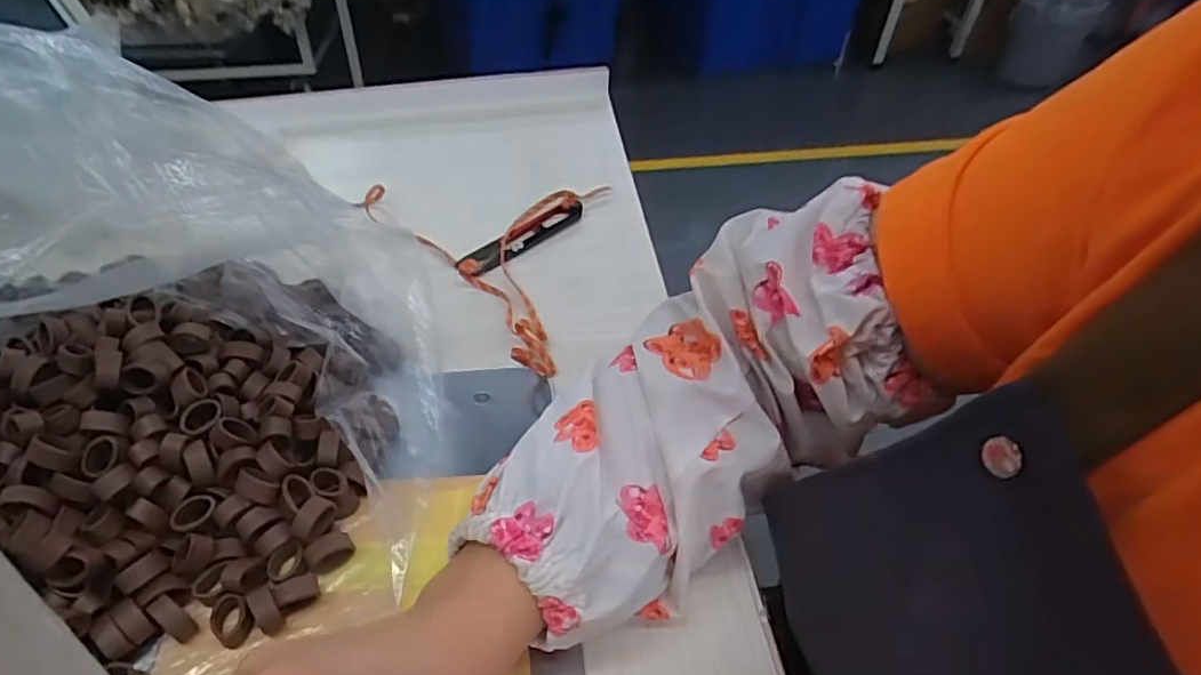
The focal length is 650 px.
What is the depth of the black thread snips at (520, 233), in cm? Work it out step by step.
Opposite edges: (459, 271), (582, 197)
True size ≈ 10.1 cm
Size in the image = √((582 − 459)² + (271 − 197)²) = 144 px
Depth = focal length × true size / size in the image = 650 × 10.1 / 144 = 45.6 cm
